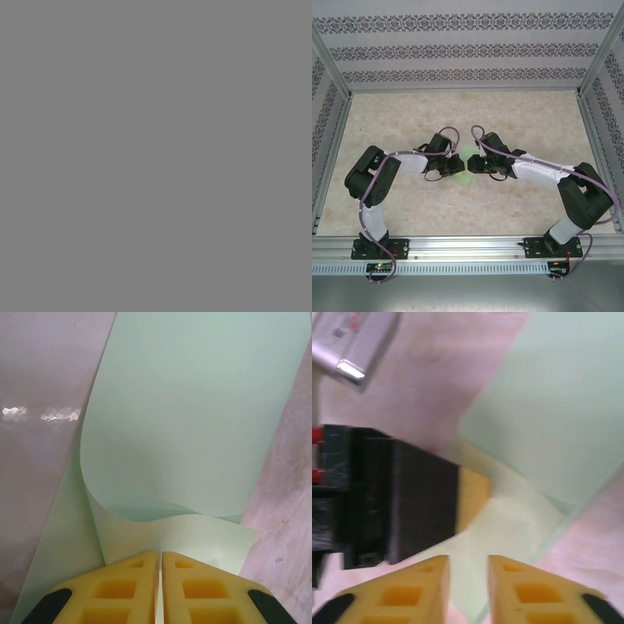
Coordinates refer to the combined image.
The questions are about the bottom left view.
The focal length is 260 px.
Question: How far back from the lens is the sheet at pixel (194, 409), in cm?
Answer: around 8.9 centimetres

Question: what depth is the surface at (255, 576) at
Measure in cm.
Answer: around 15.9 centimetres

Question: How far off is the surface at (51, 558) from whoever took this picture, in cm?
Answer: around 6.7 centimetres

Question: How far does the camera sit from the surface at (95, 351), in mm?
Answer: around 62 millimetres

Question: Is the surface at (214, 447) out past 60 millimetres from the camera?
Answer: yes

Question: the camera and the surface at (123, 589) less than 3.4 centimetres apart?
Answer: no

